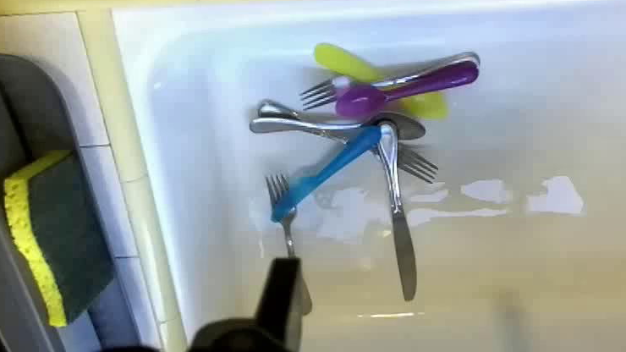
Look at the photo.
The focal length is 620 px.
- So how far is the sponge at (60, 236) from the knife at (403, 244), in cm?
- Close to 41.2 centimetres.
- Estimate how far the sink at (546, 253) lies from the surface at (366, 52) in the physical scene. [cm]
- Roughly 33.9 centimetres.
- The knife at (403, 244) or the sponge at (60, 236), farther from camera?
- The knife, I'd say.
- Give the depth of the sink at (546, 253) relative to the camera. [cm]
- It's roughly 75.7 centimetres from the lens.
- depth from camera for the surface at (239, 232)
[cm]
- I'd estimate 76.0 centimetres.
